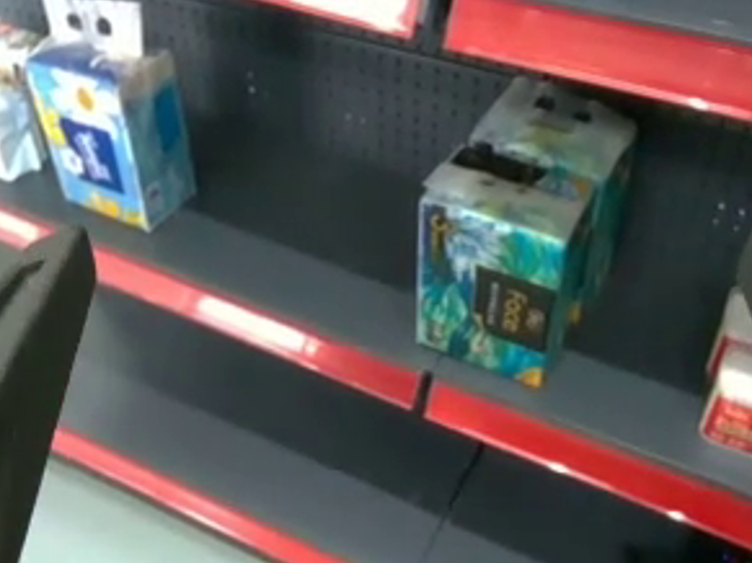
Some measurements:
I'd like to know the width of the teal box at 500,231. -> 5.3 inches
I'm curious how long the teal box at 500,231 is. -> 7.5 inches
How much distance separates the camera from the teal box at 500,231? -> 27.3 inches
